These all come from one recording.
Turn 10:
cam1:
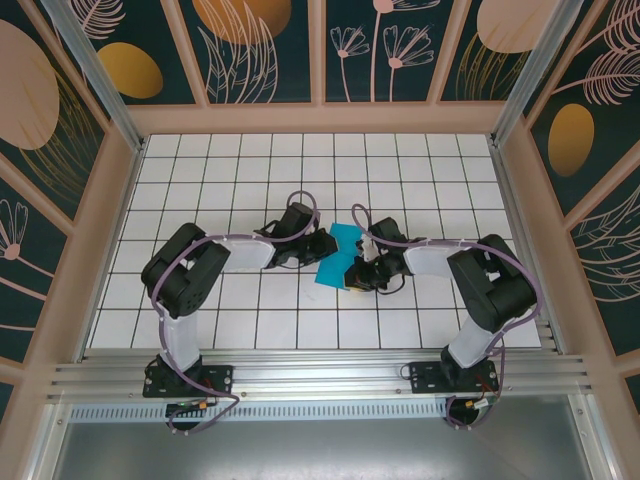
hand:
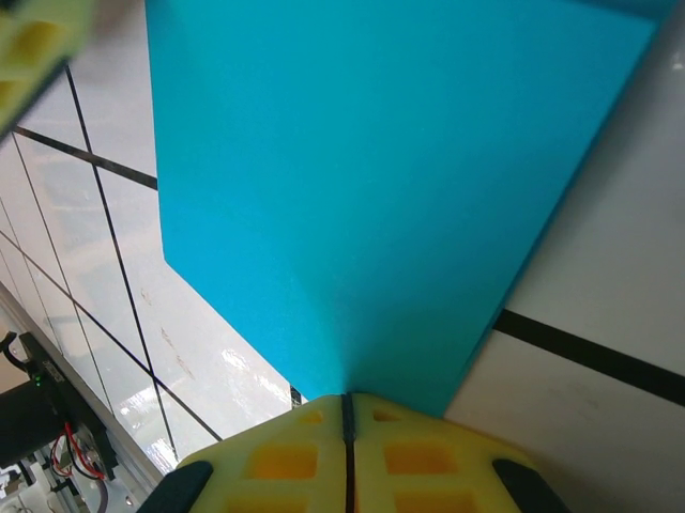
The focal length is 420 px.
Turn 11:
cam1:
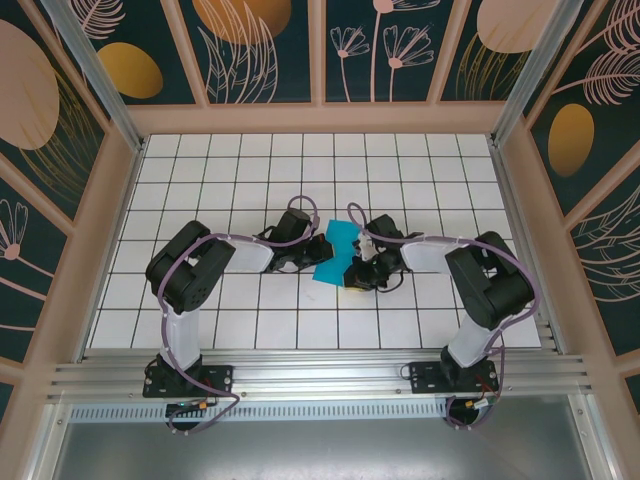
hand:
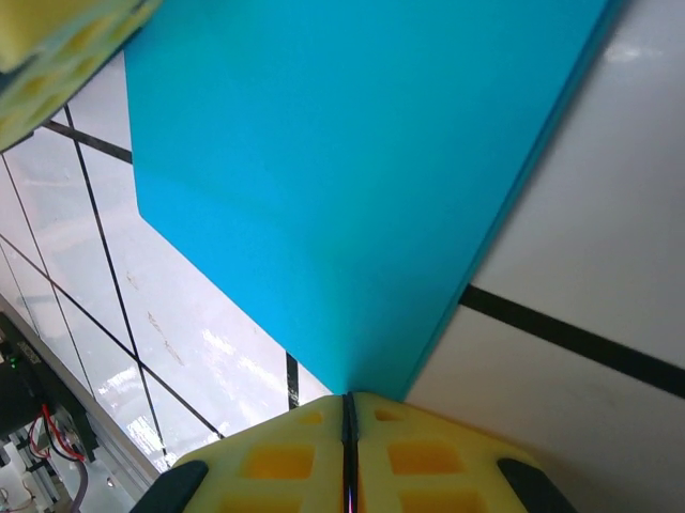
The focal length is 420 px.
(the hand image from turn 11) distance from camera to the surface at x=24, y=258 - 26.9 centimeters
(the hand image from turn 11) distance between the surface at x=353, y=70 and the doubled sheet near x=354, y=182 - 1.7 centimeters
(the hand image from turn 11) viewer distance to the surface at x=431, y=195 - 6.2 centimeters
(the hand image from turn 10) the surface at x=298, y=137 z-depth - 7.5 centimeters
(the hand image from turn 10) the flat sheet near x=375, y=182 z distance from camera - 6.7 centimeters
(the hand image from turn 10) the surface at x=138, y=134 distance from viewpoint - 11.7 centimeters
